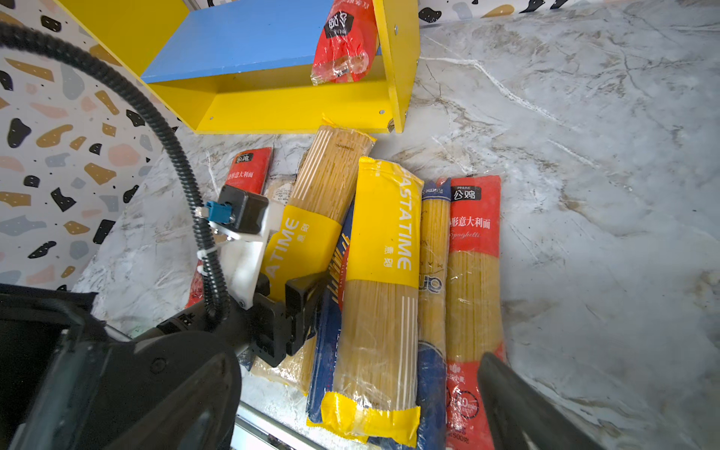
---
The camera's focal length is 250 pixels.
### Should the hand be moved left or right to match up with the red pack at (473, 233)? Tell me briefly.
Right, that's it.

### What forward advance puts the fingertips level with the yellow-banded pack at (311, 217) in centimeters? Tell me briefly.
22.1 cm forward.

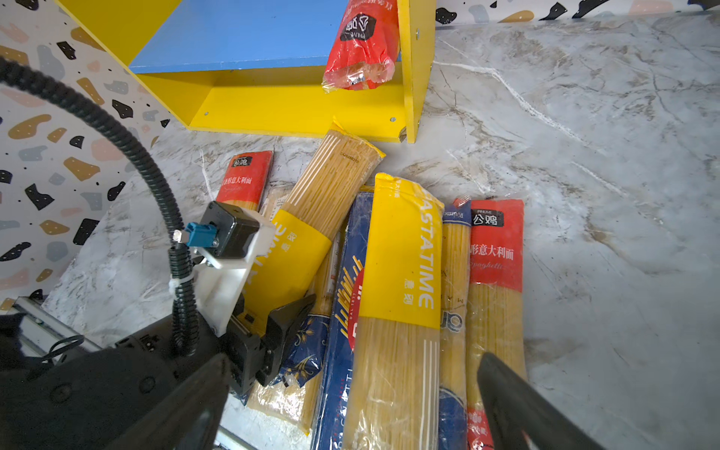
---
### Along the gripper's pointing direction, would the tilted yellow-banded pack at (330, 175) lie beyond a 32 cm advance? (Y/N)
N

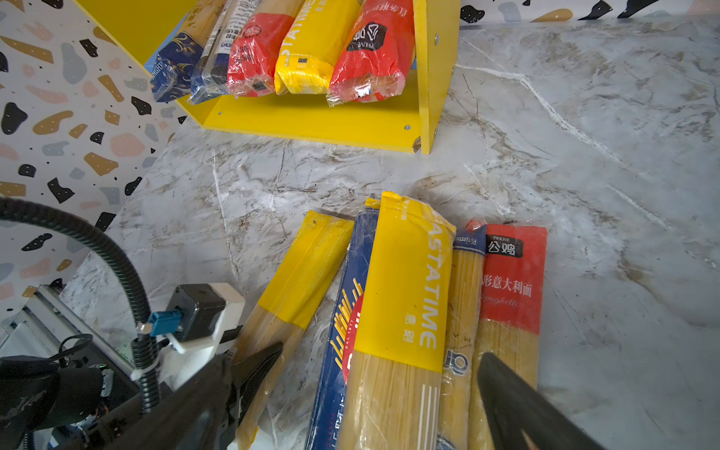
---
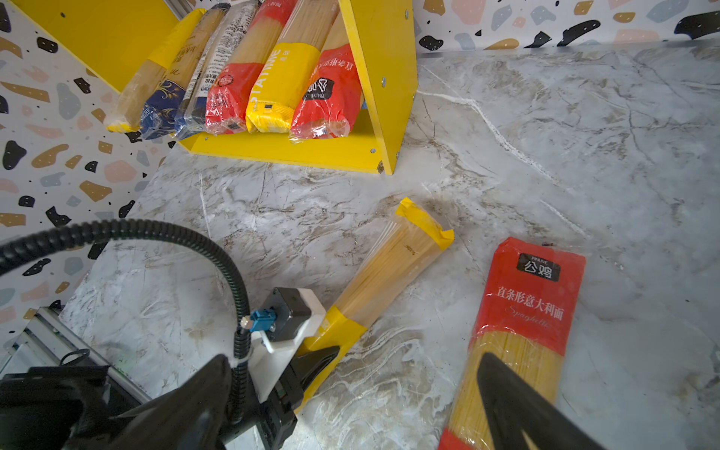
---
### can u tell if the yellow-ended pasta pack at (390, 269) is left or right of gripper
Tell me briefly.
Right.

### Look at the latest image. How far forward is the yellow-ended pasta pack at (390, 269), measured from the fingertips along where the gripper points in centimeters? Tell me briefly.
About 18.7 cm, forward only.

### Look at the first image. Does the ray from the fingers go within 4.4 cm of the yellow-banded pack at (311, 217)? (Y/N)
N

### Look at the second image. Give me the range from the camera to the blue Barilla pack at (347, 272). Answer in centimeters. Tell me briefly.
28.8 cm.

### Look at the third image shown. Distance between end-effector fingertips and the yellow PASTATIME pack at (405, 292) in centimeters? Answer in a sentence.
It measures 14.7 cm.

